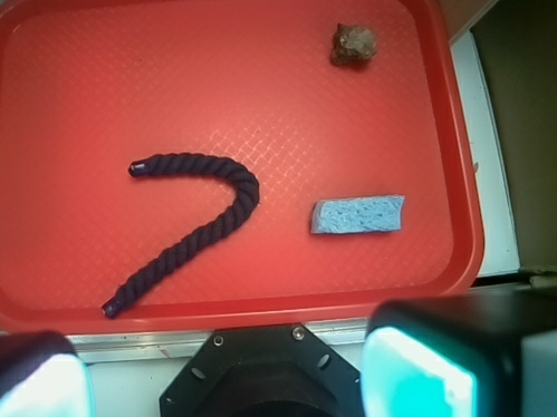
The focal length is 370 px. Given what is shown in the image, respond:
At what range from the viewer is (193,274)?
287mm

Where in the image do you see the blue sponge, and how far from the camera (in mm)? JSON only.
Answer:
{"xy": [358, 216], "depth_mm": 294}

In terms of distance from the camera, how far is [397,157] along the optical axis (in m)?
0.321

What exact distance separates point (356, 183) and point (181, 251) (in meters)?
0.153

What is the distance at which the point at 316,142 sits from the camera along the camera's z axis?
1.026ft

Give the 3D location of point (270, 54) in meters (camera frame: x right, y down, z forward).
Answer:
(-0.006, -0.133, 0.316)

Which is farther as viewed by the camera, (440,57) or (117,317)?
(440,57)

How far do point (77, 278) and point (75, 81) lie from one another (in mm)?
166

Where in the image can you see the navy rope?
(197,243)

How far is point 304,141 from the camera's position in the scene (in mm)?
311

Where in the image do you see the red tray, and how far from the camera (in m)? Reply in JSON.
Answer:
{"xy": [215, 34], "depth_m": 0.311}

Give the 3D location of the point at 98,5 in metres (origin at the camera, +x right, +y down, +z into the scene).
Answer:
(-0.157, -0.181, 0.299)

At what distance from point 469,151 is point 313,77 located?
14.3cm

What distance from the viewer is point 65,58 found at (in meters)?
0.292

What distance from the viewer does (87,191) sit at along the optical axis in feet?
0.928

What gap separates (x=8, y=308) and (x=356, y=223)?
28.2 centimetres

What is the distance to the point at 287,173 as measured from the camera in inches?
12.07

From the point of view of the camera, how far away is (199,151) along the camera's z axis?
0.299 m
